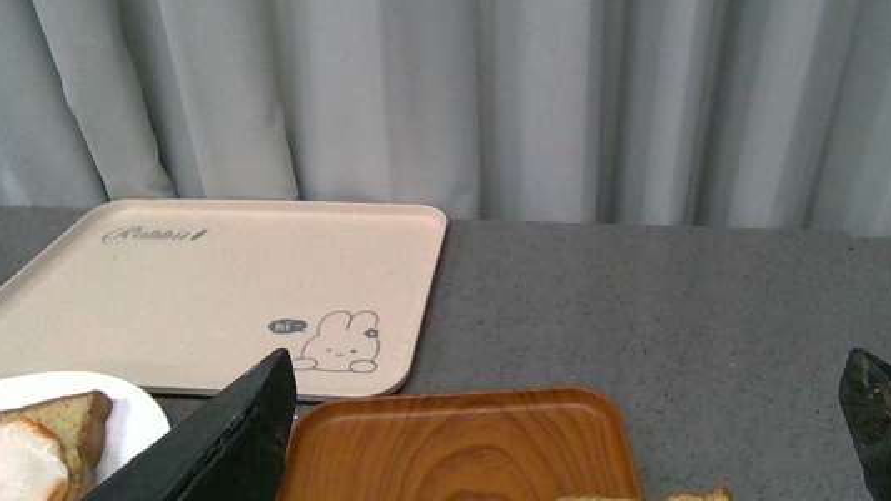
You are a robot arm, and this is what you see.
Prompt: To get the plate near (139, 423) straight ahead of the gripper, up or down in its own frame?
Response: down

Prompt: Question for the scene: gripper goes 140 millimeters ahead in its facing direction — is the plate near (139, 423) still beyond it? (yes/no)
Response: yes

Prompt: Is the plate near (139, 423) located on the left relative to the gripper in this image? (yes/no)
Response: yes

